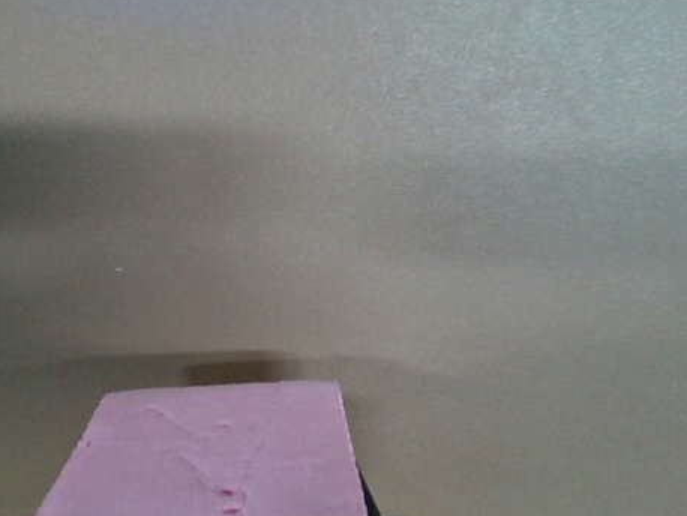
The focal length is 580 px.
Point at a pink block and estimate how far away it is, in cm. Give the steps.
Location: (204, 506)
Edge pixels: (42, 504), (363, 504)
Size in pixels = 363 - 42 = 321 px
Actual size ≈ 6.1 cm
Depth = focal length · actual size / size in pixels = 580 · 6.1 / 321 = 11.0 cm
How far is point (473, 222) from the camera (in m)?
0.17
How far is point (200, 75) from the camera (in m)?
0.16
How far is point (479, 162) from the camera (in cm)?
16.7
